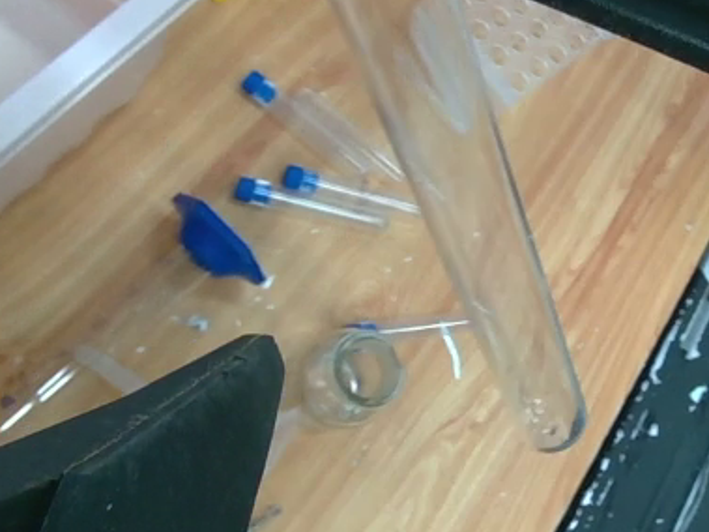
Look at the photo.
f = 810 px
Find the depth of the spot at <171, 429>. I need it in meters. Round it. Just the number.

0.11

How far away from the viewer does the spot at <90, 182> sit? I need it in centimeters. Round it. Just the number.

43

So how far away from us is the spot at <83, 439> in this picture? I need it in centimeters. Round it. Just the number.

10

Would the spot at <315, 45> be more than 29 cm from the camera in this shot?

Yes.

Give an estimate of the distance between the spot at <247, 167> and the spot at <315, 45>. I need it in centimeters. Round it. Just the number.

9

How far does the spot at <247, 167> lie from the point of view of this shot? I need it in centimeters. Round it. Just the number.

45

